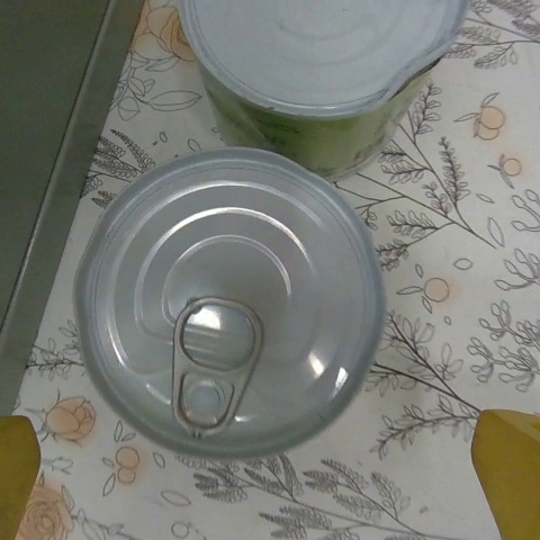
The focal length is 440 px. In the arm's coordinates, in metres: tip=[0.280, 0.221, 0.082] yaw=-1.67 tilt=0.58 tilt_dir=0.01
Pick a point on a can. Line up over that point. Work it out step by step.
Can: pixel (231, 298)
Spot straight below the gripper: (259, 426)
Error right in the image ≈ -0.006 m
Error up in the image ≈ 0.031 m
Image right, in the arm's axes = (cos(yaw), sin(yaw)) = (cos(-1.67), sin(-1.67)) = (-0.099, -0.995)
Image up, in the arm's axes = (-sin(yaw), cos(yaw)) = (0.995, -0.099)
Move = error right × image right + error up × image up = -0.006 × (-0.099, -0.995) + 0.031 × (0.995, -0.099) = (0.031, 0.003) m
Target = tip + move = (0.280, 0.221) + (0.031, 0.003) = (0.311, 0.224) m
Distance to move = √(0.031² + 0.003²) = 0.031 m
Lined up to begin with (within 0.02 m)? 0.031 ≥ 0.02, so no
